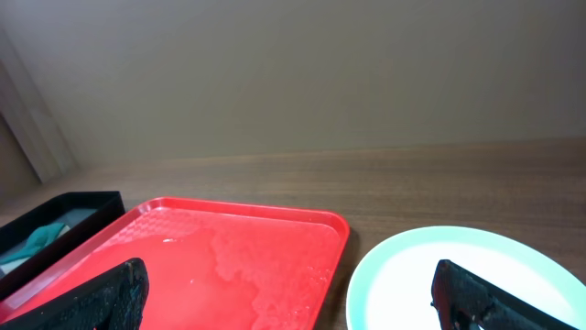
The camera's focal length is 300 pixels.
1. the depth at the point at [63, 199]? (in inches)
That's 24.1 in.
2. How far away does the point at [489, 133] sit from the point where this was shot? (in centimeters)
The point at [489, 133] sits about 53.9 cm away.
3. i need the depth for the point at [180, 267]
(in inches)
15.5 in from the camera.
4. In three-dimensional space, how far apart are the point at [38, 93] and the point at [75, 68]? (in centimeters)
My estimate is 19.1 cm.
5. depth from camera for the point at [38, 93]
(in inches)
I'd say 33.3 in.
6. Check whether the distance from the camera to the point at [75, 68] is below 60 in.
yes
